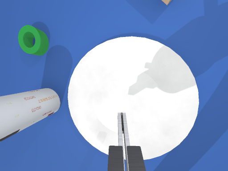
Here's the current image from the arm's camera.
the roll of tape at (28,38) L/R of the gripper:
Left
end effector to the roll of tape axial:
11.8 cm
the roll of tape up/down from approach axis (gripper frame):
11.0 cm up
